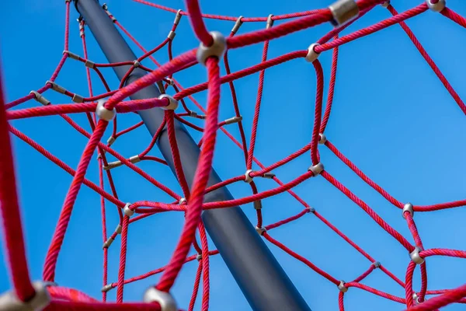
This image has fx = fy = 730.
breadth of the vertical red rope at pixel (199,179):
16 mm
breadth of the metal clamp on rope at pixel (212,48):
38 mm
the metal clamp on rope at pixel (212,48) end-to-end length:
55 mm
the vertical red rope at pixel (199,179) vs the metal clamp on rope at pixel (212,48) nearer:
the vertical red rope
